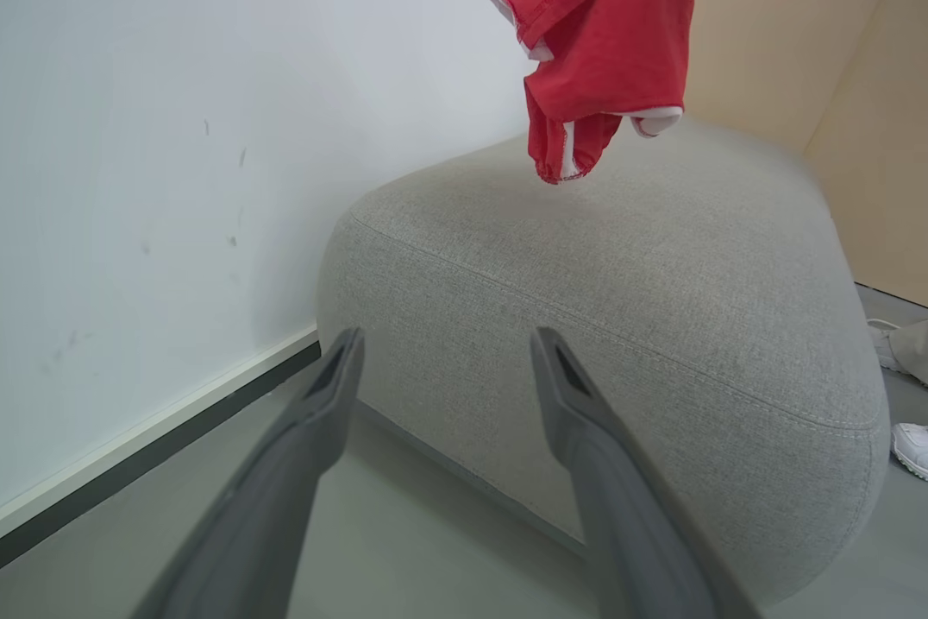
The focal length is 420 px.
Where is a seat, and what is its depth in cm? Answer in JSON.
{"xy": [624, 283], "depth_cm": 35.0}
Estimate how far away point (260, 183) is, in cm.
49.5
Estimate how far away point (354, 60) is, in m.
0.528
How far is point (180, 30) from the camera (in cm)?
36.2
